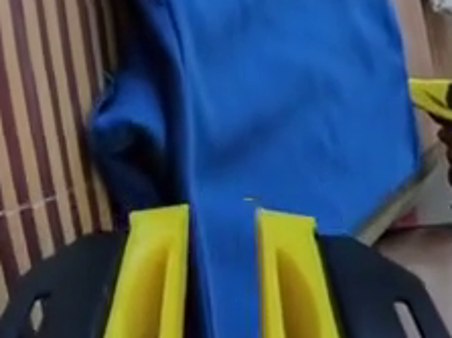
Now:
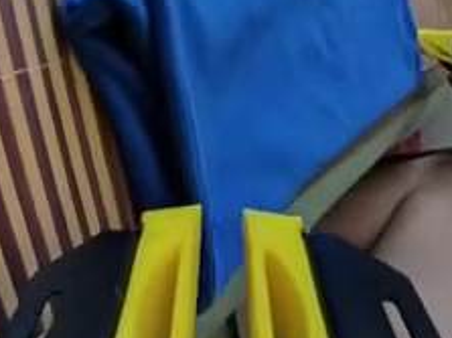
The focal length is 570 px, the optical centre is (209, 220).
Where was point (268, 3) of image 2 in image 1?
[278, 109]
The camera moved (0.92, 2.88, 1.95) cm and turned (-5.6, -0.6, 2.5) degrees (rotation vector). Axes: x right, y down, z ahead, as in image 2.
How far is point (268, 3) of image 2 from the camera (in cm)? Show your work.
In image 1: (278, 109)
Lens distortion: too large to triangulate
Depth: about 38.0 cm
